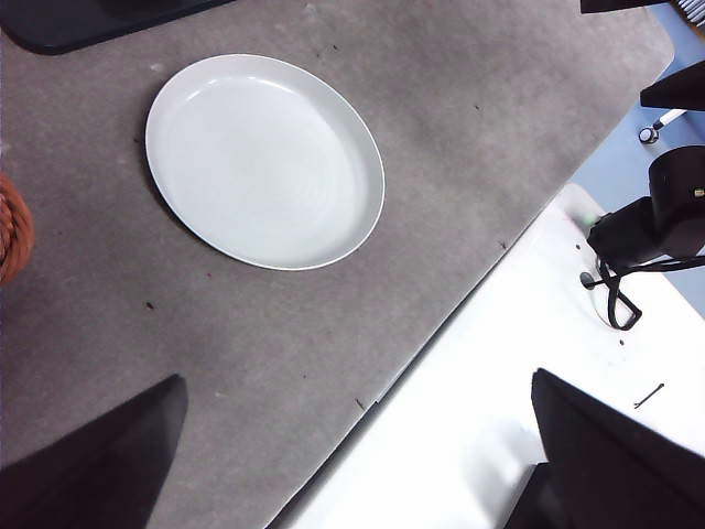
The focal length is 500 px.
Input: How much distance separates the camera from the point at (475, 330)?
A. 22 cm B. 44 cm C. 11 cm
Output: B
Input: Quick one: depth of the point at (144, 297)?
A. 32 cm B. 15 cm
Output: A
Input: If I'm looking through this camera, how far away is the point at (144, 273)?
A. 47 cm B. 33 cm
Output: B
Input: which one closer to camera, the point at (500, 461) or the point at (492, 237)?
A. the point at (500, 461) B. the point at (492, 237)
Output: A
